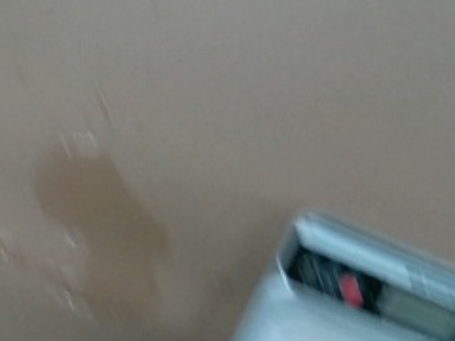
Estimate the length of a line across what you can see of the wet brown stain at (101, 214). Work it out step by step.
Physical size ~ 12.5 cm
Edge pixels: (77, 149), (141, 320)
Size in pixels = sqrt((141 - 77)**2 + (320 - 149)**2) = 183 px
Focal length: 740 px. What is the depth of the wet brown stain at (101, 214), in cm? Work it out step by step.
Depth = focal length * physical size / size in pixels = 740 * 12.5 / 183 = 50.5 cm
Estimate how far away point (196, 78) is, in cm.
46.4
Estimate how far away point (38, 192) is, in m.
0.486
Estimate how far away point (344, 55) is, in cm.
45.7
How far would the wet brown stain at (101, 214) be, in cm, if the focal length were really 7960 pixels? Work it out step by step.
Depth = focal length * physical size / size in pixels = 7960 * 12.5 / 183 = 543.7 cm
